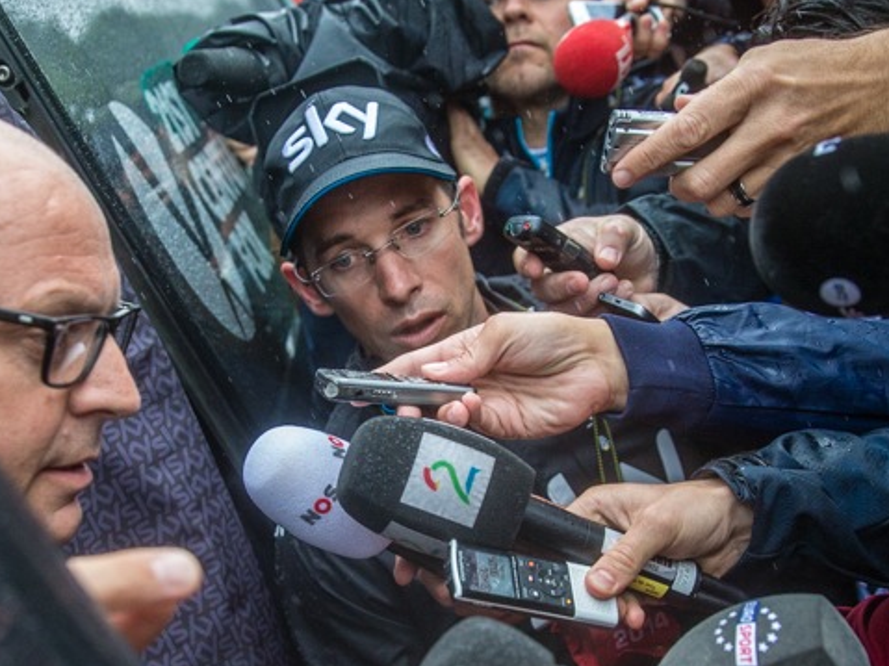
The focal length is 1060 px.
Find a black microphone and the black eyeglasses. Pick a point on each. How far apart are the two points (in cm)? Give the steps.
Black microphone: at (479, 499), depth ≈ 53.6 cm
Black eyeglasses: at (56, 331), depth ≈ 54.1 cm
Difference across the image ≈ 23.3 cm
Depth difference = 54.1 − 53.6 = 0.5 cm
Distance = √(difference across the image² + depth difference²) = √(23.3² + 0.5²) = 23.3 cm
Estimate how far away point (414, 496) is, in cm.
52.7
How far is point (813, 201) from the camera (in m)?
0.411
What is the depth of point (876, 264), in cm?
40.2
